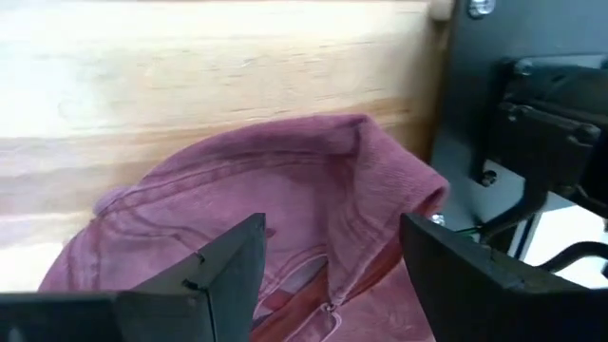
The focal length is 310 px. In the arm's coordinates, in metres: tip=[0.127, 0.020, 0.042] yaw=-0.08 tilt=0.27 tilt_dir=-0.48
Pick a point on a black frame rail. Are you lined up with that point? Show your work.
Black frame rail: pixel (472, 81)
Spot straight below the gripper: (311, 173)
Gap right in the picture ≈ 0.076 m
Gap up in the picture ≈ 0.039 m
Picture right, in the arm's axes = (cos(yaw), sin(yaw)) = (cos(-0.08), sin(-0.08)) = (0.997, -0.080)
Picture up, in the arm's axes = (-sin(yaw), cos(yaw)) = (0.080, 0.997)
Move = gap right × picture right + gap up × picture up = 0.076 × (0.997, -0.080) + 0.039 × (0.080, 0.997) = (0.079, 0.033) m
Goal = tip + move = (0.127, 0.020) + (0.079, 0.033) = (0.206, 0.053) m
Distance to move = √(0.079² + 0.033²) = 0.086 m
Lined up (within 0.02 m)? 0.086 ≥ 0.02, so no
